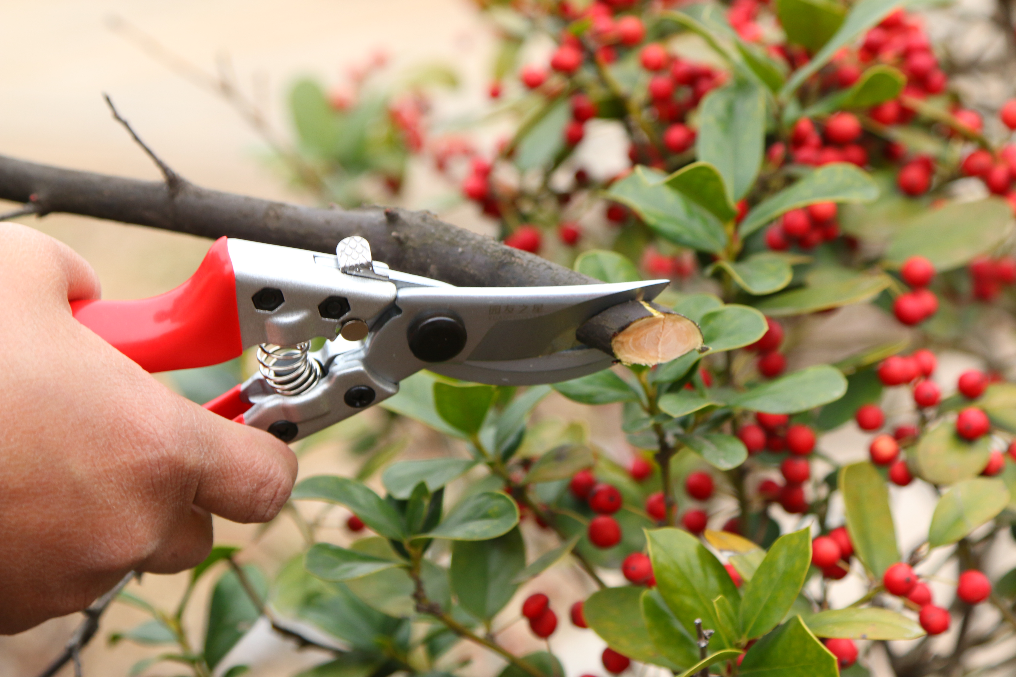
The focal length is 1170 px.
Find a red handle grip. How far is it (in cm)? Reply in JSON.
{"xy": [174, 319], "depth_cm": 29.0}
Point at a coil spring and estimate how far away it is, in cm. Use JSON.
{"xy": [288, 367], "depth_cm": 30.2}
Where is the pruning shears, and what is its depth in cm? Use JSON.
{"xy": [352, 326], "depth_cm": 29.5}
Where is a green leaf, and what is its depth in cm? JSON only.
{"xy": [814, 193], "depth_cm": 33.2}
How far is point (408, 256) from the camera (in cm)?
30.9
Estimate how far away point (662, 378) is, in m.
0.31
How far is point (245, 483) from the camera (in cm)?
28.5
